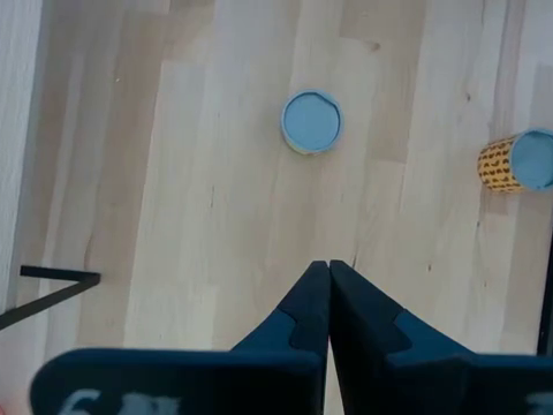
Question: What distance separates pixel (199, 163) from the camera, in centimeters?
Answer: Approximately 41.4 centimeters.

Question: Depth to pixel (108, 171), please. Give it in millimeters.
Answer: It's 410 millimeters away.

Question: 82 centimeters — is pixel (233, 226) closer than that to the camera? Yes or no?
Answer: yes

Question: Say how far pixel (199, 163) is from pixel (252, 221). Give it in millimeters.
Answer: They're about 87 millimeters apart.

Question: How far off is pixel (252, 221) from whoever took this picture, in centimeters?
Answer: It's about 41.5 centimeters away.

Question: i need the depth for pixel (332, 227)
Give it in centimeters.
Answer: About 41.8 centimeters from the camera.

